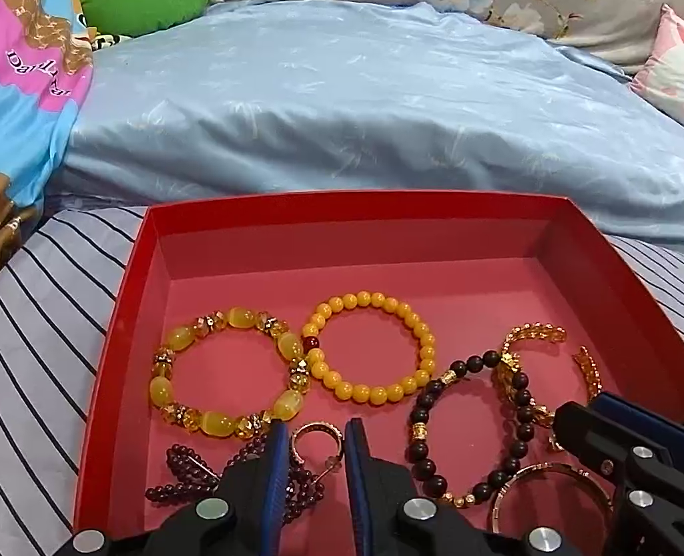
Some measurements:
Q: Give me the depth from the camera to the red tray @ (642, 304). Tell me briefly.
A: The depth is 16.6 centimeters.
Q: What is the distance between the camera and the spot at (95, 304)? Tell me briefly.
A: 19.7 centimeters from the camera.
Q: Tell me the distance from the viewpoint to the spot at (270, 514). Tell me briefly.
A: I'd say 6.9 centimeters.
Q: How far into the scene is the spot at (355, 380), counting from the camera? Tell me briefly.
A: I'd say 17.4 centimeters.
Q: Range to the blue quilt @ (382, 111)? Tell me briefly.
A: The camera is 32.7 centimeters from the blue quilt @ (382, 111).
